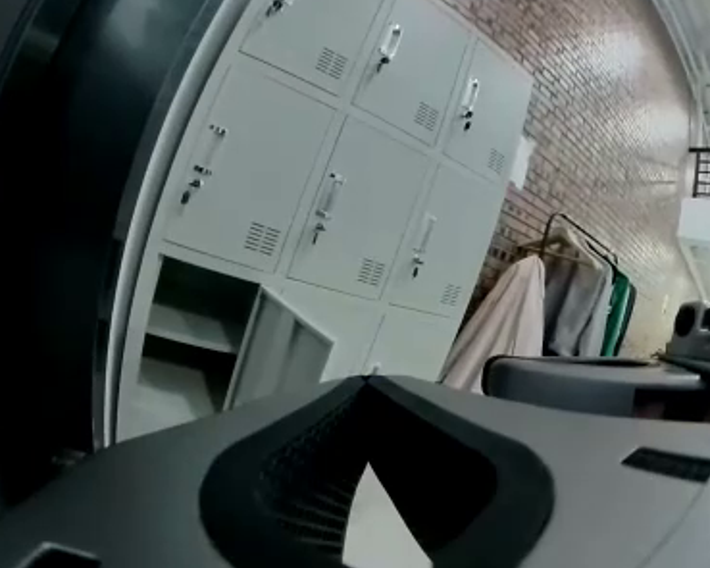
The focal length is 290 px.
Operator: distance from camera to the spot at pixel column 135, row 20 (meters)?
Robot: 0.274 meters
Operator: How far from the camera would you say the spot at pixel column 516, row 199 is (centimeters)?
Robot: 141.5 centimeters
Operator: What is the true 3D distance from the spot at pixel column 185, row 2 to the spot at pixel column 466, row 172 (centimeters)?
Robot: 77.7 centimeters
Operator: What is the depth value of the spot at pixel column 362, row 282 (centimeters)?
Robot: 74.6 centimeters
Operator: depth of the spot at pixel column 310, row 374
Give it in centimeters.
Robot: 56.0 centimeters
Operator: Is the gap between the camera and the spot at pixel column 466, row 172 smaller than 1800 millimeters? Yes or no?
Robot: yes
